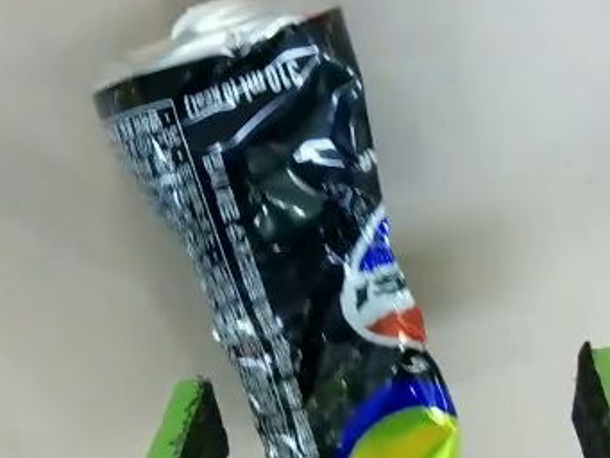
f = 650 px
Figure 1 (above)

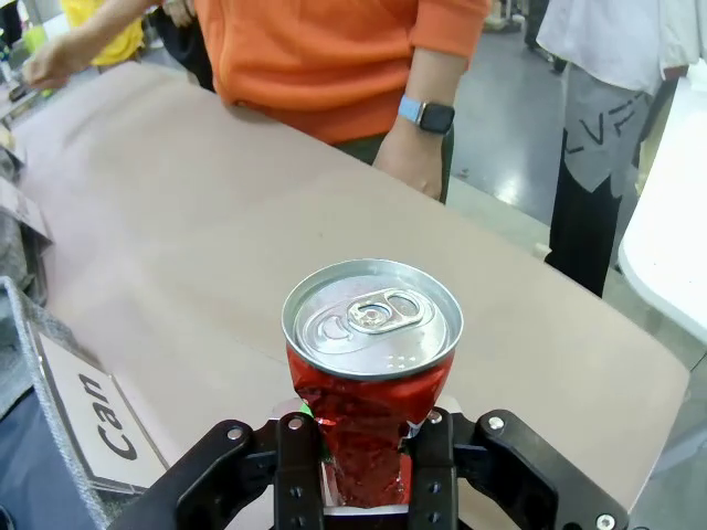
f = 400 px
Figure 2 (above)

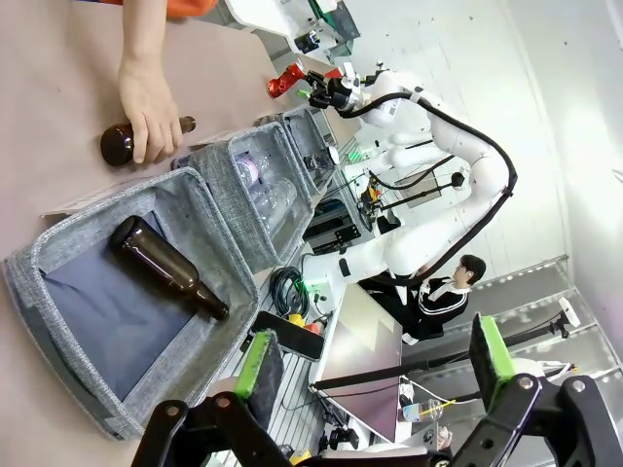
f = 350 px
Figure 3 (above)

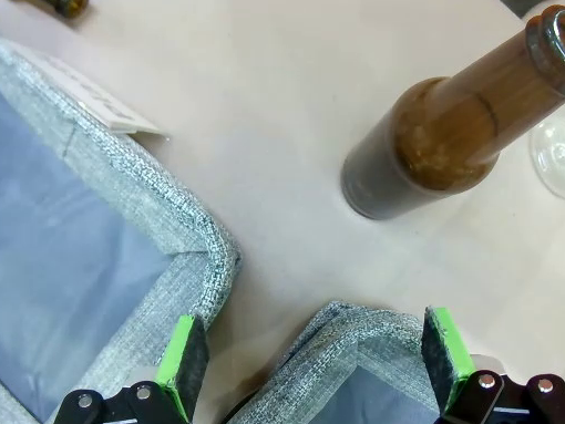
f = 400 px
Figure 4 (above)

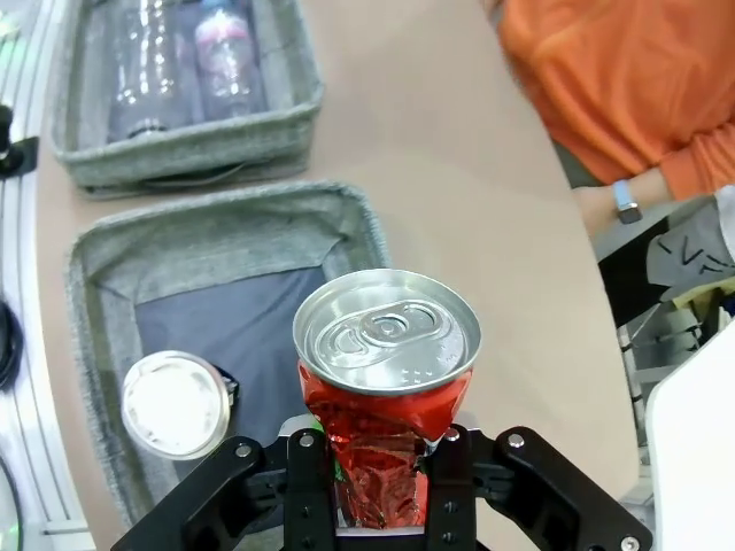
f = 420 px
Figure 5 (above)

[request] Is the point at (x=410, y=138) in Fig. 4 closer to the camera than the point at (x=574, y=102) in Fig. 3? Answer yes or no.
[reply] Yes
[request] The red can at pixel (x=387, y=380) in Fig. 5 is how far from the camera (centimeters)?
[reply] 9.9
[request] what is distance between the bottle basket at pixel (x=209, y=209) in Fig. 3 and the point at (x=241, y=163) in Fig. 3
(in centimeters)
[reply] 19.1
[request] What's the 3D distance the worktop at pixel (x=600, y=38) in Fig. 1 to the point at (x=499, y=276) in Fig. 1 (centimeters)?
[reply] 7.7
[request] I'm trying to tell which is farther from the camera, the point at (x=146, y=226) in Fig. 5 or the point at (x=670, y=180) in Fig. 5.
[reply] point at (x=670, y=180) in Fig. 5
